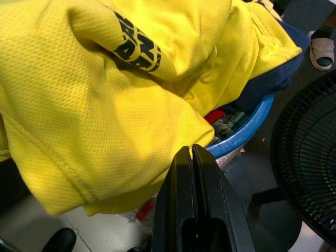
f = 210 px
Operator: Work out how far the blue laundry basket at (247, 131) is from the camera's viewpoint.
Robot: 214 mm
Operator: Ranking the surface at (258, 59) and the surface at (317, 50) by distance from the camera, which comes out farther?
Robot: The surface at (317, 50)
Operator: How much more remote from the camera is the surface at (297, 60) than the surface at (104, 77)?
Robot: 122 mm
